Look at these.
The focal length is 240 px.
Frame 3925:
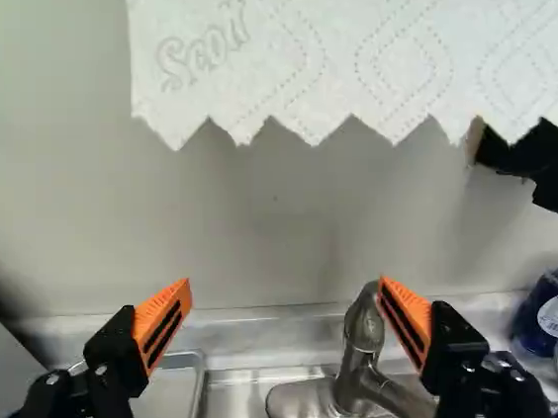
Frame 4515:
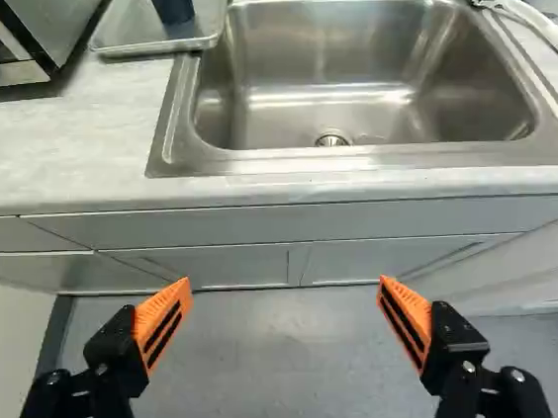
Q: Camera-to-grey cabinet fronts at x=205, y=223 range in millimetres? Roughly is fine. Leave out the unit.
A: 379
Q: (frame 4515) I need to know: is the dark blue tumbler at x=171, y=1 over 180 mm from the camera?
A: Yes.
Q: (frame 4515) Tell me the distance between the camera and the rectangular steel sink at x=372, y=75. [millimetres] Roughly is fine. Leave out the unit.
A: 656
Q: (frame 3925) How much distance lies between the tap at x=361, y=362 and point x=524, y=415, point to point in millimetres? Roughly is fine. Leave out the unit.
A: 222
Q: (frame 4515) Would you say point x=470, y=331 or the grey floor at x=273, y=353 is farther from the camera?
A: grey floor at x=273, y=353
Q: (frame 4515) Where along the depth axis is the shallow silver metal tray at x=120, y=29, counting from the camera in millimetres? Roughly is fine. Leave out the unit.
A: 453
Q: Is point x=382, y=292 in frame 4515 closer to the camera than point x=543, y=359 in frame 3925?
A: Yes.
